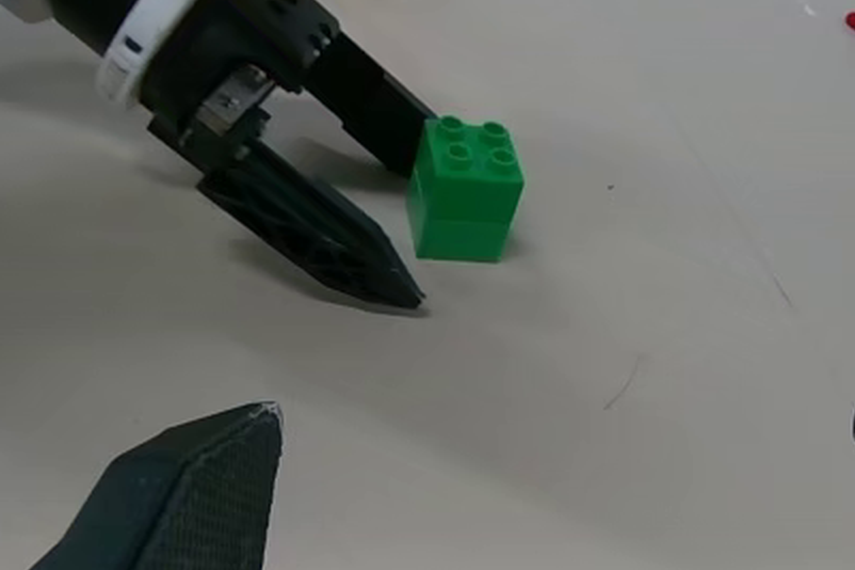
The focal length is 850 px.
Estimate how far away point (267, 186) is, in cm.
25.5
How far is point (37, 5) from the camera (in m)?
0.25
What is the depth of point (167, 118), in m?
0.25
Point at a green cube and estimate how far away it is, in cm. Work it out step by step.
Pixel: (470, 180)
Opposite edges: (457, 260), (473, 126)
Size in pixels = √((473 - 457)² + (260 - 126)²) = 135 px
Real size ≈ 4.6 cm
Distance = focal length · real size / size in pixels = 850 · 4.6 / 135 = 29.0 cm
